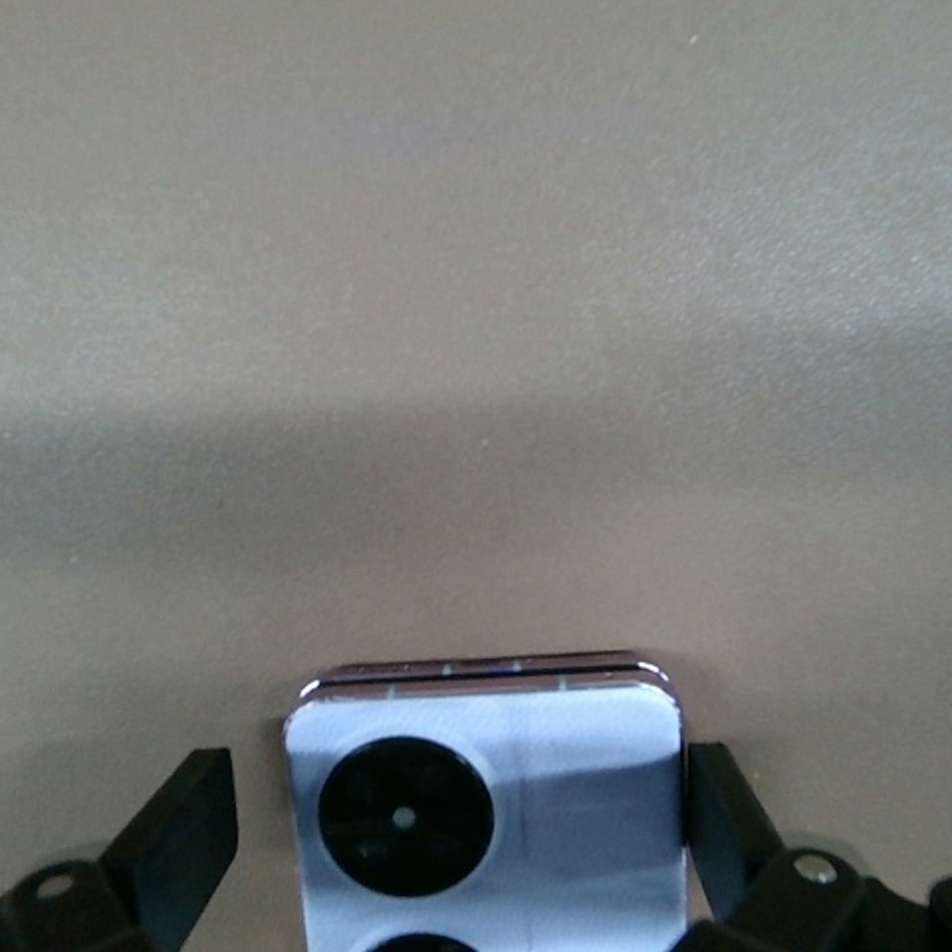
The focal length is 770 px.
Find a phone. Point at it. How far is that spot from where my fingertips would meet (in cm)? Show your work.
Where the fingertips would meet: pixel (462, 758), depth ≈ 16.4 cm
Phone: pixel (488, 804), depth ≈ 13.9 cm
Forward = object depth - fingertip depth = 13.9 - 16.4 = -2.5 cm
Right of the fingertips ≈ 0.7 cm
Down from the fingertips ≈ -0.1 cm
Distance = √(forward² + right² + down²) = √((-2.5)² + 0.7² + (-0.1)²) = 2.6 cm
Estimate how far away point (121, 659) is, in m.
0.15
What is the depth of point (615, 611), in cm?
15.0
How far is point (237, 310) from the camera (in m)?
0.14
